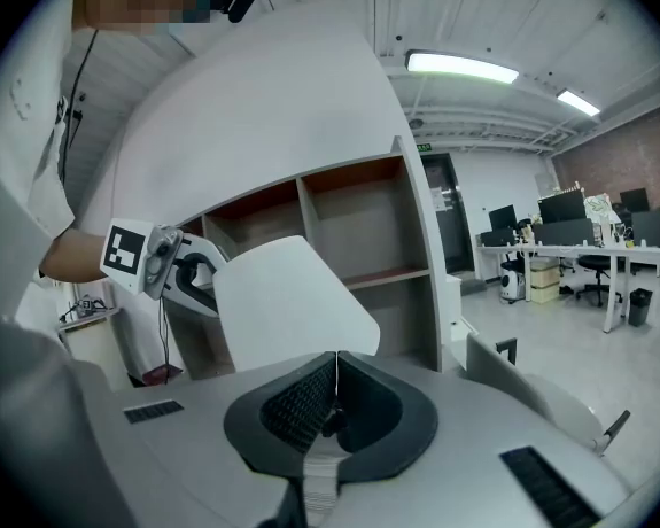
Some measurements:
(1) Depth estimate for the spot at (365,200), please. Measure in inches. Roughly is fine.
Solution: Estimated at 19 inches.
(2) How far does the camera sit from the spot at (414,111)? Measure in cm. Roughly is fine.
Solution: Maybe 162 centimetres.
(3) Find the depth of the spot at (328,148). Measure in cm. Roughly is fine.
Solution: Close to 50 centimetres.
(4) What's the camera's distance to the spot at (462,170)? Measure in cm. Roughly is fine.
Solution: Around 247 centimetres.
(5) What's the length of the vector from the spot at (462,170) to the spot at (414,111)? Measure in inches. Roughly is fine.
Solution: That's roughly 65 inches.
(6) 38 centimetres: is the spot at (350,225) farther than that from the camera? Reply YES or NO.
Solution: YES
